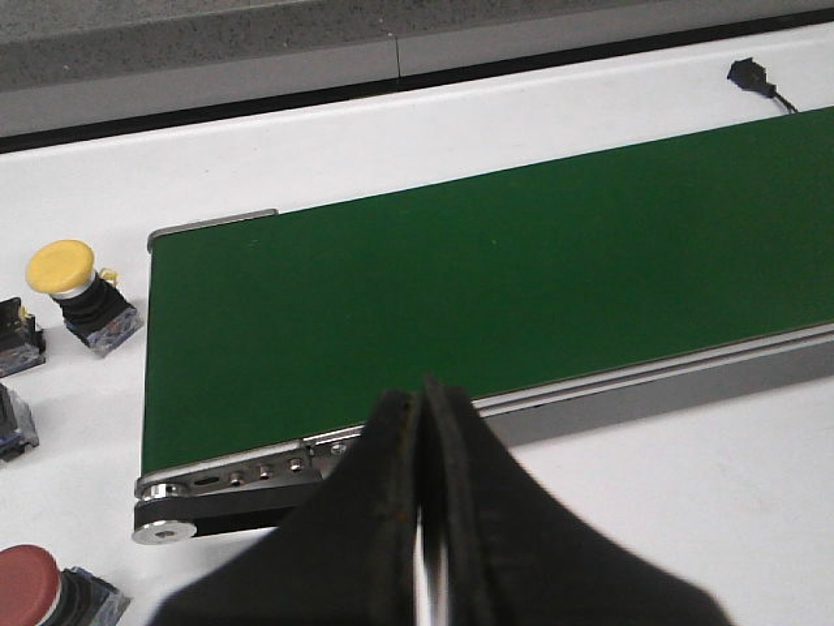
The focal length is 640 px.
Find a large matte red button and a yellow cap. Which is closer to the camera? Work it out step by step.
Large matte red button: pixel (30, 577), depth ≈ 26.9 cm
Yellow cap: pixel (59, 268), depth ≈ 36.9 cm
Depths: 26.9 < 36.9
Closer to the camera: large matte red button
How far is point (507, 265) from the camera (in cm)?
36.1
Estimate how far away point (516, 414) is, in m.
0.335
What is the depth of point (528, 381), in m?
0.318
